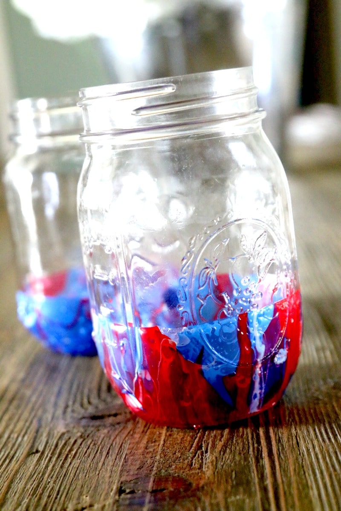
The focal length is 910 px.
### distance from camera to the threaded jar neck at pixel 167,105?
A. 0.07 m
B. 0.16 m
C. 0.33 m
C

### Work out how far the clear glass mason jar at pixel 188,248 is from the camera's viewpoint.
A. 0.16 m
B. 0.35 m
B

### between point 143,417 and point 34,299 which is further from camera
A. point 34,299
B. point 143,417
A

### How far is point 229,429 from where the picture was taken?
A. 0.33 m
B. 0.17 m
C. 0.12 m
D. 0.24 m
A

### Give me the range from the camera to point 50,434.
A. 0.35 m
B. 0.19 m
A

